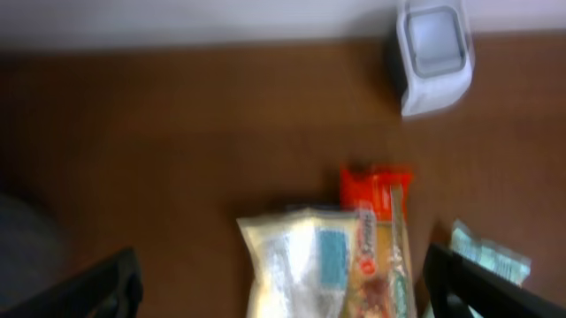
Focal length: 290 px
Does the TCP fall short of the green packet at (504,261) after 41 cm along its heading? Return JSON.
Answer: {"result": false}
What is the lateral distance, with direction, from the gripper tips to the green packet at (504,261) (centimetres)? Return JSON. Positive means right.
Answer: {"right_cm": 25.3}
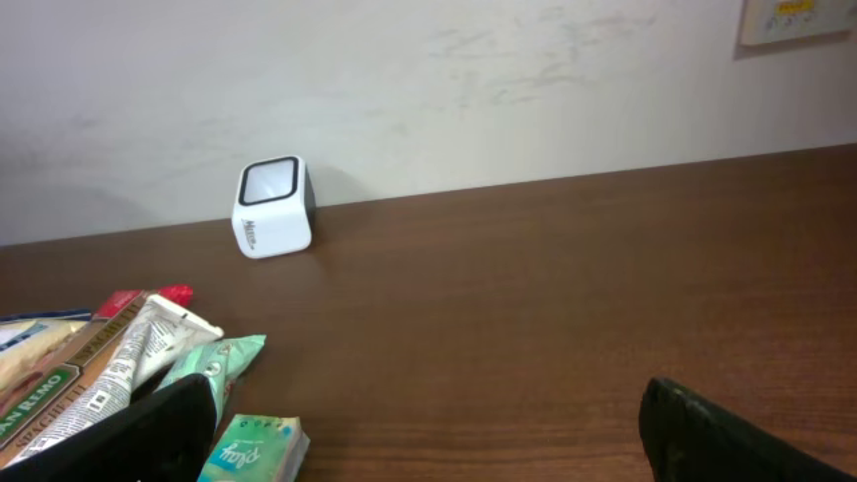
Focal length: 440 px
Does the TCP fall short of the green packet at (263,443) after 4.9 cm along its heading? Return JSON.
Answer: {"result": true}
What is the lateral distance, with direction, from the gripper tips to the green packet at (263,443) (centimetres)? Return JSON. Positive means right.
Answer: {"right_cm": -10.0}
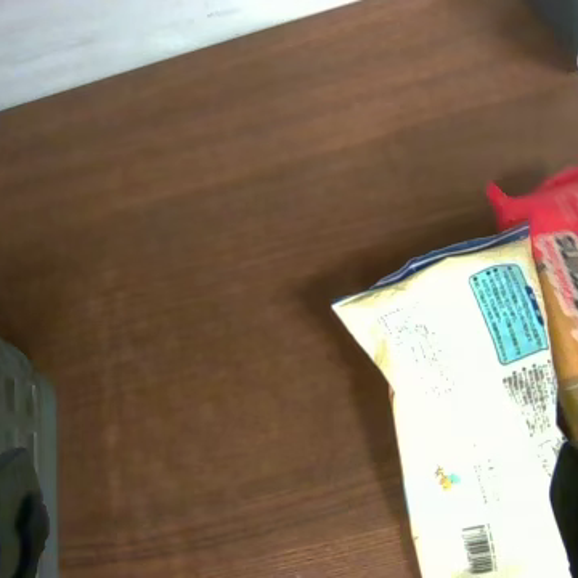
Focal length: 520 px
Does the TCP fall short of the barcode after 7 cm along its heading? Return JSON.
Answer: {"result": true}
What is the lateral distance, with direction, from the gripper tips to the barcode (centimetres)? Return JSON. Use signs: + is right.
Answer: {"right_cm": 10.6}
